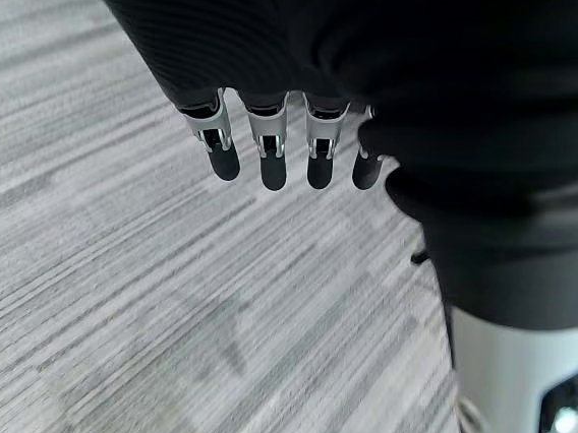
<question>Which lies at the greater depth: the point at (101, 123) or the point at (230, 418)?</question>
<answer>the point at (101, 123)</answer>
<question>Where along the depth axis is the point at (235, 288), counting from the camera? Round it.</question>
<answer>about 62cm</answer>
<question>Compared to the point at (361, 397), how much farther from the lens is the point at (254, 202)? Round it.</question>
<answer>about 15cm</answer>
